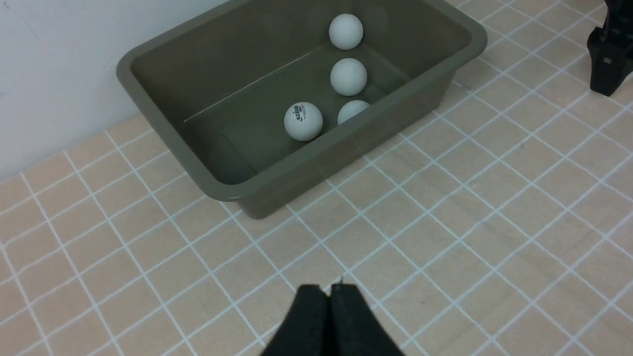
**i need the depth for point [478, 211]
(in centimetres)**
Approximately 49.6 cm.

**Is point [349, 148] less than 20 cm away from where the picture was taken? Answer yes or no.**
No

**Under 30 cm from the camera, point [388, 178]? Answer yes or no.**
No

**Less than 110 cm from the camera: is that where point [16, 154] is? Answer yes or no.**
Yes

**Estimate the distance that separates point [16, 154] and point [478, 211]. (in centimetres)**
About 47.6 cm.

**Distance from camera: which is greater, point [93, 230] or point [525, 282]?**
Point [93, 230], I'd say.

**Find the depth of point [25, 343]. (in centimetres)**
Roughly 44.9 cm from the viewpoint.

**How far apart, point to point, are point [525, 282] and point [93, 230] in centimetres?**
Best guess: 39.9 cm.

